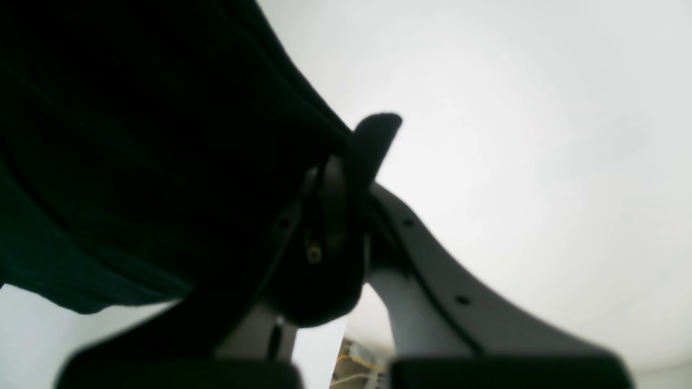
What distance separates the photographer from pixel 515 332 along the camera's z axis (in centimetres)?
5.0

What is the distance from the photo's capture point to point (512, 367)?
3.9 cm
